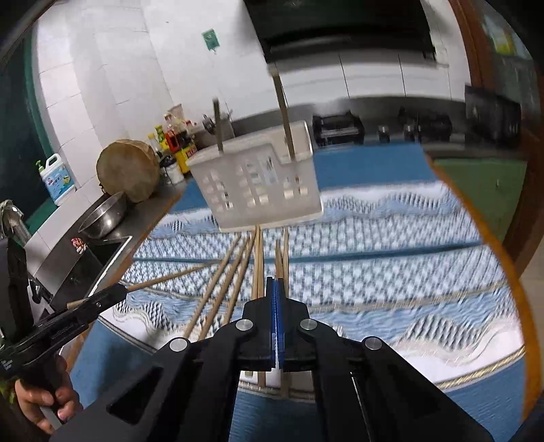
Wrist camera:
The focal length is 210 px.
> How much farther away does the point at <340, 168> sit than the point at <349, 223> in meters? Number only.
0.13
> From the camera's point of view, is the point at <207, 184> more than 0.2 m away?
yes
> In this photo, does the point at <155, 305> lie less than 0.58 m from the point the shot was taken from?
yes
> Checking: how far is the point at <193, 328> from my camera right now in meters? Number only.
0.24
> Given the point at <243, 141> and the point at <415, 357>, return the one farther from the camera.
point at <243, 141>
